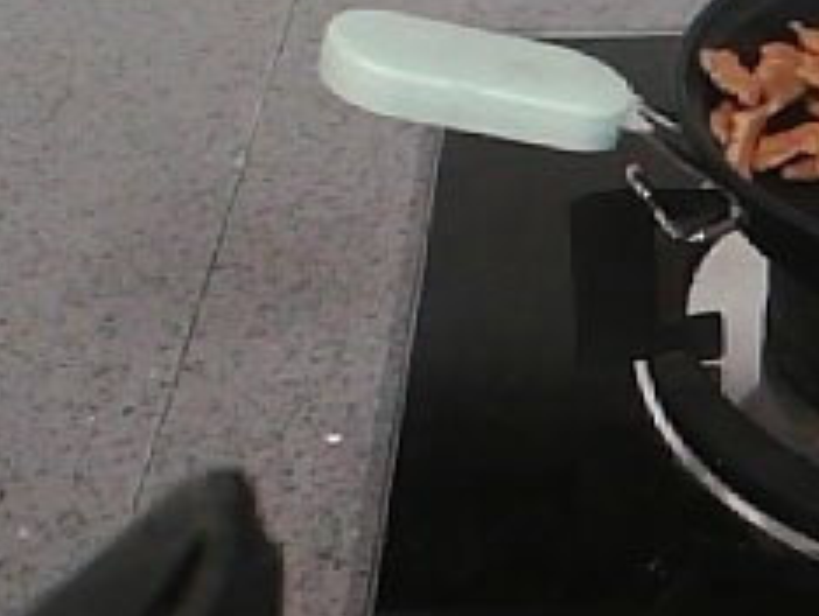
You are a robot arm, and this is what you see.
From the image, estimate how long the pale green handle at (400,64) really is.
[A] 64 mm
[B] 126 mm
[A]
